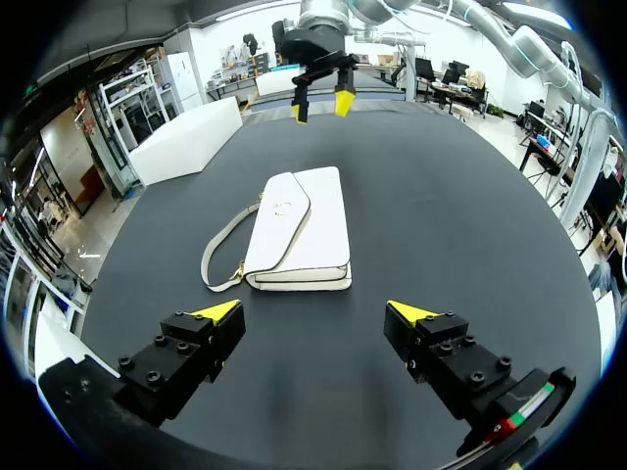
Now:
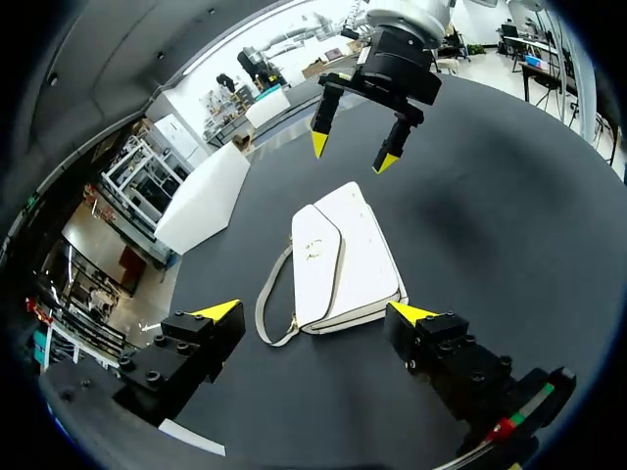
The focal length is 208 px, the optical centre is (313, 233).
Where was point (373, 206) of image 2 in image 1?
[344, 195]
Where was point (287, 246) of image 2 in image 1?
[254, 203]
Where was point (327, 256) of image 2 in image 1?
[291, 218]
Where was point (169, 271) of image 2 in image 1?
[124, 203]
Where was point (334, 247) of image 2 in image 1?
[300, 212]
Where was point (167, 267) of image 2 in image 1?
[123, 199]
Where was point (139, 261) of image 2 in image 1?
[99, 185]
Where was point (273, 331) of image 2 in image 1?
[215, 275]
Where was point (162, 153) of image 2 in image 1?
[161, 86]
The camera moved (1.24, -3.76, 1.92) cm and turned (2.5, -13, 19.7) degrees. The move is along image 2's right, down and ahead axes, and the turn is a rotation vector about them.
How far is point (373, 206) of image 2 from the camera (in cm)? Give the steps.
Match in image 1: (344, 195)
Lens distortion: small
With the camera's turn undone = (344, 195) rotated by (-2.5, 13, -19.7) degrees = (379, 186)
Parallax in y = 186 - 206 = -20 px
Pixels from centre = 186 - 233 = -47 px
Depth = (focal length * move down - pixels from centre * move ahead) / parallax = (208 * (-3.76) - (-47) * 1.92) / (-20) = (-782.08 - (-90.24)) / (-20) = -691.84 / (-20) = 34.6 cm
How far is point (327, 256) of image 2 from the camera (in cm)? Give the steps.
Match in image 1: (291, 218)
Lens distortion: small
With the camera's turn undone = (291, 218) rotated by (-2.5, 13, -19.7) degrees = (335, 227)
Parallax in y = 227 - 256 = -29 px
Pixels from centre = 227 - 233 = -6 px
Depth = (focal length * move down - pixels from centre * move ahead) / parallax = (208 * (-3.76) - (-6) * 1.92) / (-29) = (-782.08 - (-11.52)) / (-29) = -770.56 / (-29) = 26.6 cm
